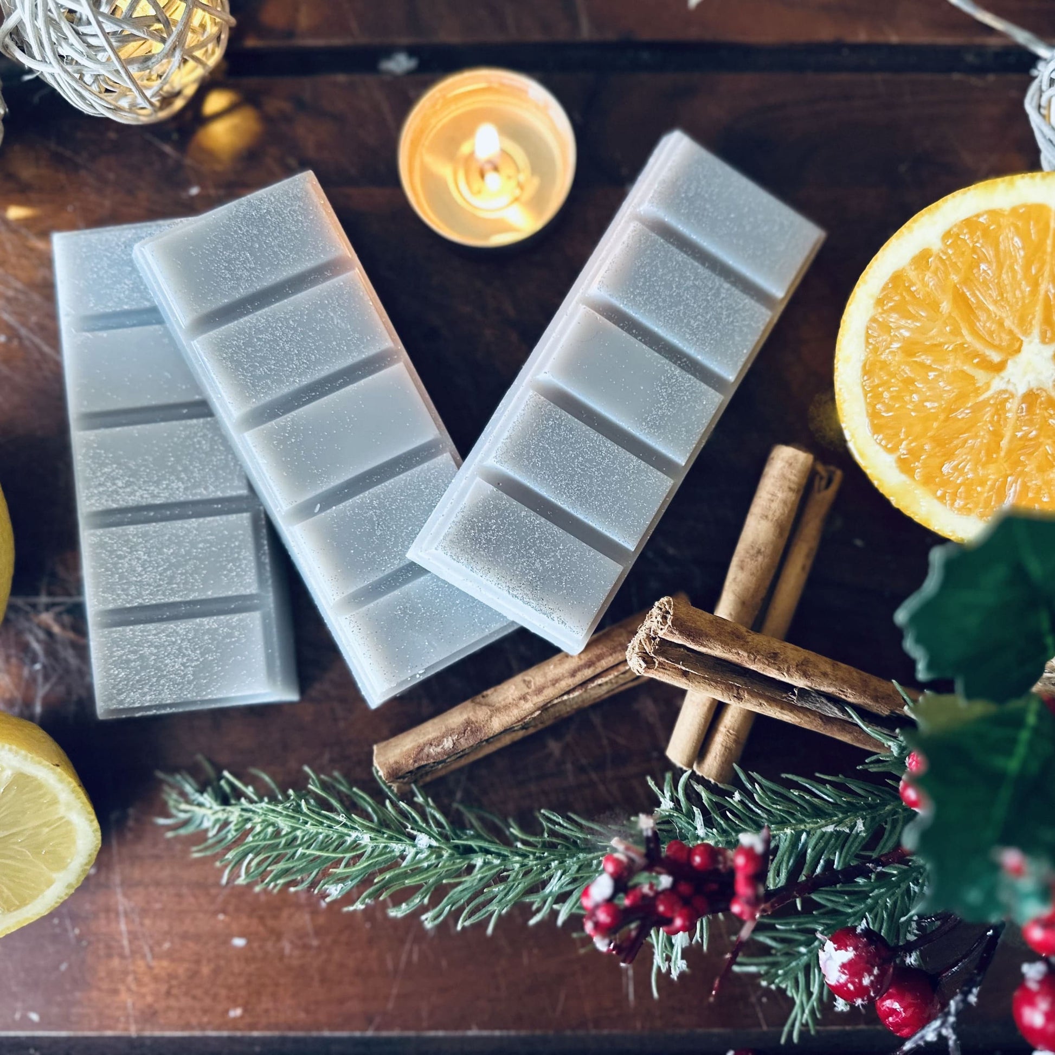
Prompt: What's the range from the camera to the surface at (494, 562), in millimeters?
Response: About 298 millimeters from the camera.

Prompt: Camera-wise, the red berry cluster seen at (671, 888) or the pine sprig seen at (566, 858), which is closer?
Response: It looks like the red berry cluster is nearer.

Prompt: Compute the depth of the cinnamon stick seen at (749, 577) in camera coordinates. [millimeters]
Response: Close to 309 millimeters.

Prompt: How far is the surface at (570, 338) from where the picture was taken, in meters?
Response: Estimated at 0.305 meters.

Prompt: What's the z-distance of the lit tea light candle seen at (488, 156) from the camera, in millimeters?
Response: Depth: 317 millimeters.

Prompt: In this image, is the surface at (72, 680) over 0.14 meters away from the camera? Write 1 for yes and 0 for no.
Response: 1

